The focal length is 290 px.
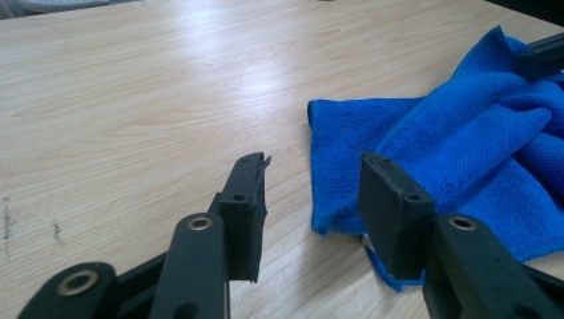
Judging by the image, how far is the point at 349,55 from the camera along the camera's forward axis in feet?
1.016

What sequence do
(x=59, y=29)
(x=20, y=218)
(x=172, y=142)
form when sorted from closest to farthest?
(x=20, y=218) < (x=172, y=142) < (x=59, y=29)

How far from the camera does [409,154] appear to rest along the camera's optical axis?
17.5 cm

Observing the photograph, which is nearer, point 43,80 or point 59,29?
point 43,80

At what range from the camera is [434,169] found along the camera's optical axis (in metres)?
0.170

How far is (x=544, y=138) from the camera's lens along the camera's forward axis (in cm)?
19.0

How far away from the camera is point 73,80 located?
242mm

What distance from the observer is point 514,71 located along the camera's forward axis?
0.801 ft

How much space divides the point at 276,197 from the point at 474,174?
0.119 meters

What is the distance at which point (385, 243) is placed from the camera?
0.082m

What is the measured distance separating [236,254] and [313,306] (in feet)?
0.264

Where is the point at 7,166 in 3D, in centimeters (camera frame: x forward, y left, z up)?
(17.7, 17.0, -0.4)

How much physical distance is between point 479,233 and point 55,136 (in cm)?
24.4

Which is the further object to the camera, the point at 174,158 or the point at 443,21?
the point at 443,21

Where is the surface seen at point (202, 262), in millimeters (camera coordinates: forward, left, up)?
(57, 16, -20)

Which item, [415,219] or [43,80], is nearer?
[415,219]

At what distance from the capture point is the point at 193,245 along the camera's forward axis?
2.43 inches

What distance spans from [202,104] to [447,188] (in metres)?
0.184

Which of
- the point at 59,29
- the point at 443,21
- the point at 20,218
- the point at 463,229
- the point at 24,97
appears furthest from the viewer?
the point at 443,21

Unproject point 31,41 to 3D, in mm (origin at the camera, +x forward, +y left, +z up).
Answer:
(279, 245, 115)

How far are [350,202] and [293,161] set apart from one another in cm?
5.3

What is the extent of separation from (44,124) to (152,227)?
0.126 meters

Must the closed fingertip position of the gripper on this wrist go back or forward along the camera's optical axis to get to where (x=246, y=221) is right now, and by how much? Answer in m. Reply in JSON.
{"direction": "back", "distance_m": 0.040}

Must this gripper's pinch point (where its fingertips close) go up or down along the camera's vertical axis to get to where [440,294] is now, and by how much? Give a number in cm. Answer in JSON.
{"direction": "down", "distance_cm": 2.3}

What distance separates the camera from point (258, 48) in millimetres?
305

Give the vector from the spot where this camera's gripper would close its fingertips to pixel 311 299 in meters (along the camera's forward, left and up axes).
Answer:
(0.025, -0.005, -0.060)

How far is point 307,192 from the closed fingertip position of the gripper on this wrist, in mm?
70
